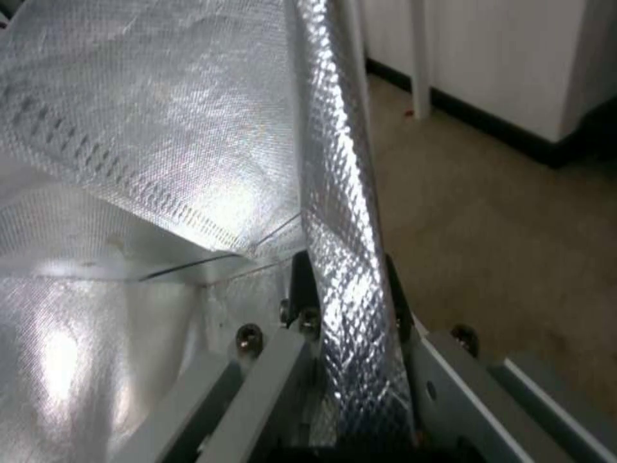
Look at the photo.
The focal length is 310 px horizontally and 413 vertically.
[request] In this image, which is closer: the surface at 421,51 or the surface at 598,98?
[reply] The surface at 598,98, I think.
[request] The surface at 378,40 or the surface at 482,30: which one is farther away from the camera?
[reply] The surface at 378,40 is further.
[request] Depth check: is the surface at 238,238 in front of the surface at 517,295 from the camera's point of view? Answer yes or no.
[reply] yes
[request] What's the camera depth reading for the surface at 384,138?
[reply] Depth: 108.6 centimetres.
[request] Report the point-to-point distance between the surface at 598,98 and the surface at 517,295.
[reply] Around 46.4 centimetres, point to point.
